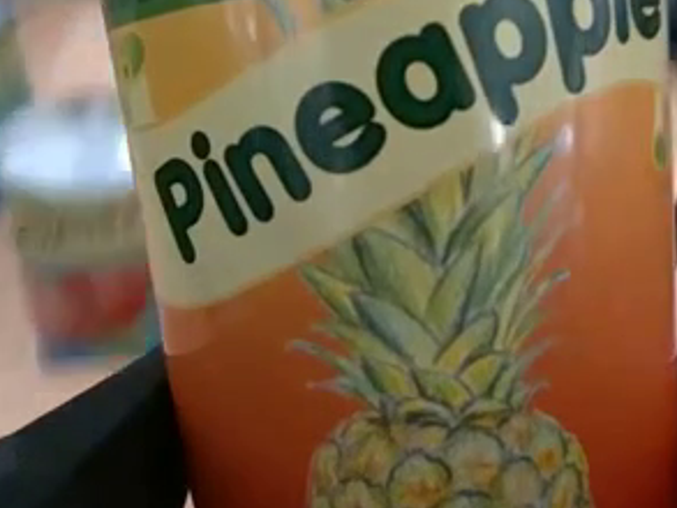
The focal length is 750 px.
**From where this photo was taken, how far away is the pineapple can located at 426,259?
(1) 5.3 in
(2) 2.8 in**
2

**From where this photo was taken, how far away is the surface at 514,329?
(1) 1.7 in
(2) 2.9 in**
2

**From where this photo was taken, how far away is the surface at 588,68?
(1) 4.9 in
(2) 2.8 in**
2

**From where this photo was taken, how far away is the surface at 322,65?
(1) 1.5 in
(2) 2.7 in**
2

